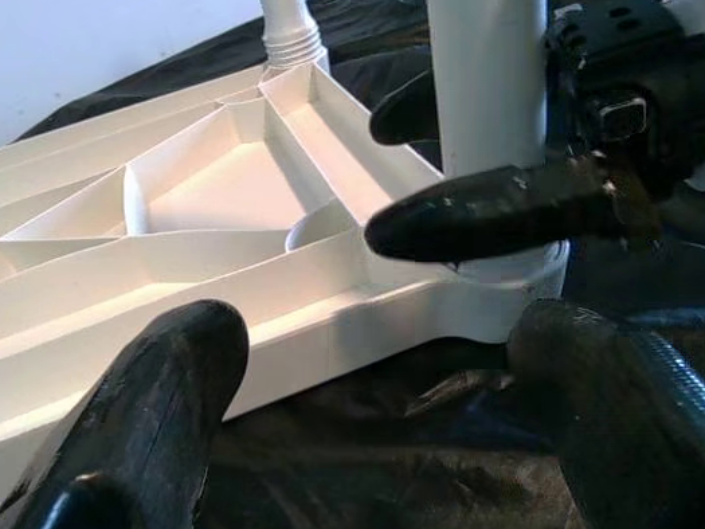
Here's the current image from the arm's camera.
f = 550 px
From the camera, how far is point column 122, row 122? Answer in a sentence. From where the picture was taken, point column 122, row 122 is about 430mm away.
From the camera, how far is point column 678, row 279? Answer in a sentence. From where the picture was taken, point column 678, row 279 is about 232mm away.
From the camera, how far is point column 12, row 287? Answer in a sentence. From where the picture was taken, point column 12, row 287 is about 261mm away.
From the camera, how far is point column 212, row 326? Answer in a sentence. From where the picture was taken, point column 212, row 326 is about 88mm away.
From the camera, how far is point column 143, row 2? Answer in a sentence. From where the picture was taken, point column 143, row 2 is about 650mm away.
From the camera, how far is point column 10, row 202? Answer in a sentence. From where the picture was taken, point column 10, row 202 is about 379mm away.
